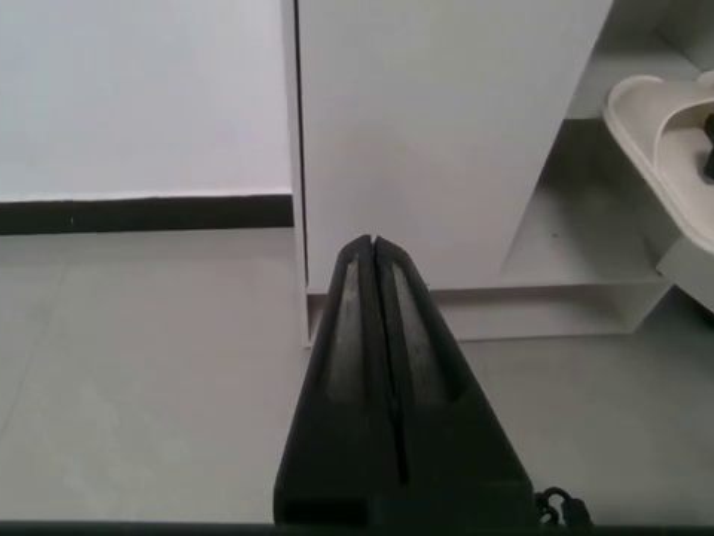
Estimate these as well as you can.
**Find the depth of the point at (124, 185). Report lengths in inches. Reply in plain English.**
The point at (124, 185) appears at a camera distance of 28.3in.

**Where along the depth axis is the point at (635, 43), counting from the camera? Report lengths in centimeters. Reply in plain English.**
The point at (635, 43) is at a depth of 60.2cm.

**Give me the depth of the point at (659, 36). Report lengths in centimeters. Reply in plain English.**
The estimated depth of the point at (659, 36) from the camera is 62.1cm.

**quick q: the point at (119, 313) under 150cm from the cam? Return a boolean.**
True

